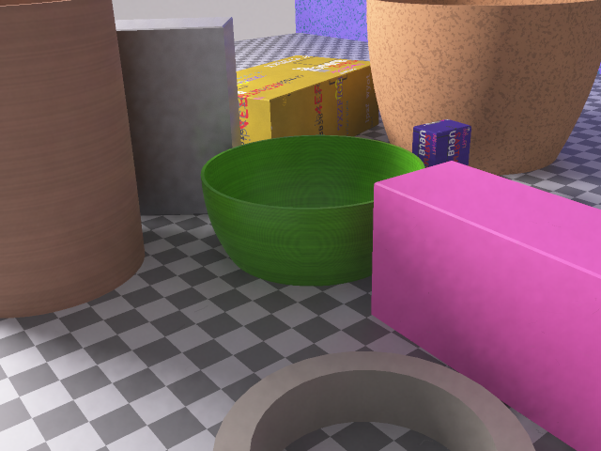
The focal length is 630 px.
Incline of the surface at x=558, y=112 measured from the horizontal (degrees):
76
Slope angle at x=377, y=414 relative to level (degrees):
90
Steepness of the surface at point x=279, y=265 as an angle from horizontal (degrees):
70
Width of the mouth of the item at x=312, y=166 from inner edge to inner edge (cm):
12
